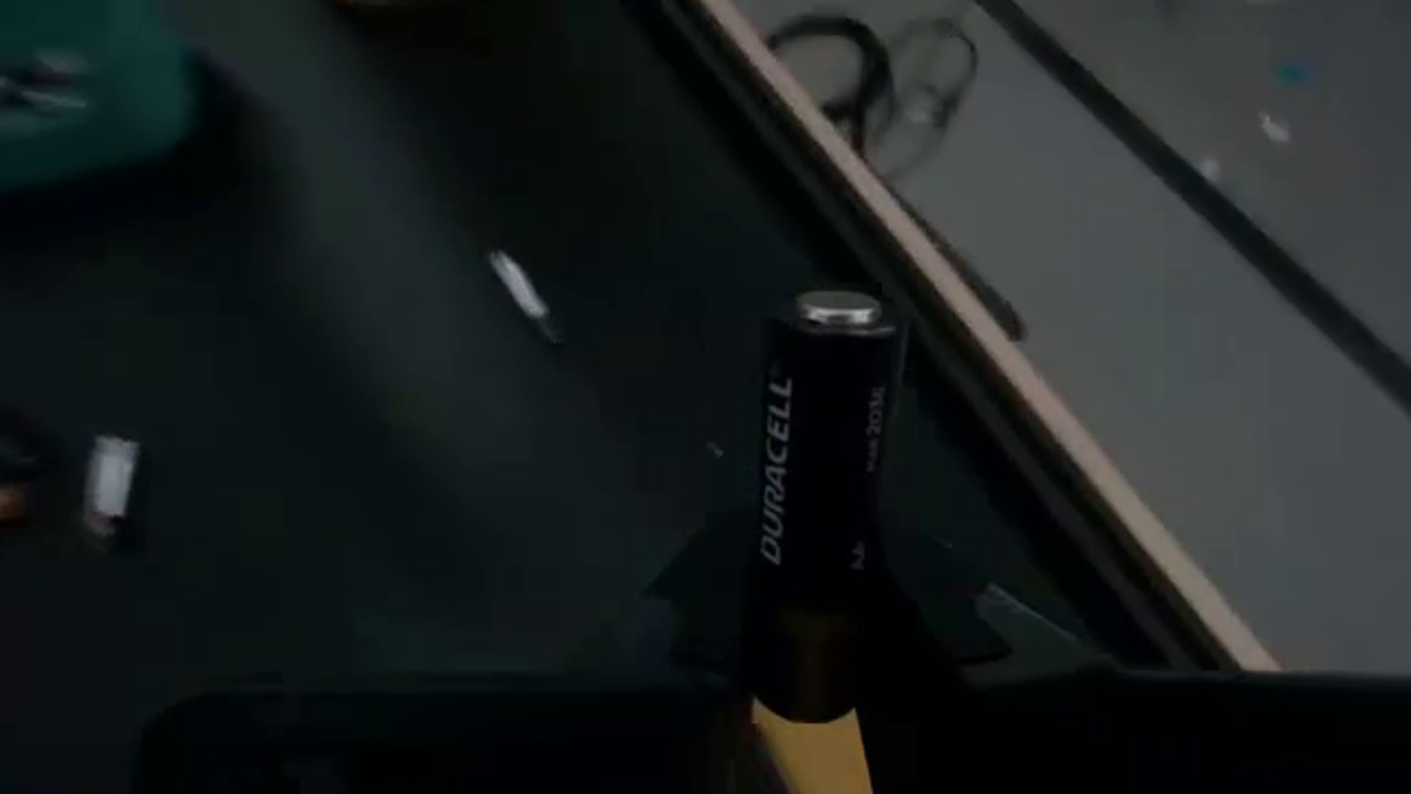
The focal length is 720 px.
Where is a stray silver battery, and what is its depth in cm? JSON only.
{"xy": [115, 451], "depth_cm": 27.8}
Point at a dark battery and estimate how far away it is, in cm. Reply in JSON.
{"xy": [834, 338], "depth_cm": 7.0}
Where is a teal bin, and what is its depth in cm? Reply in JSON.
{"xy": [95, 78], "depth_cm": 30.4}
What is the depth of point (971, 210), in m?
1.338
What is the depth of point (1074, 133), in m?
1.403
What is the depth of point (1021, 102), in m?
1.436
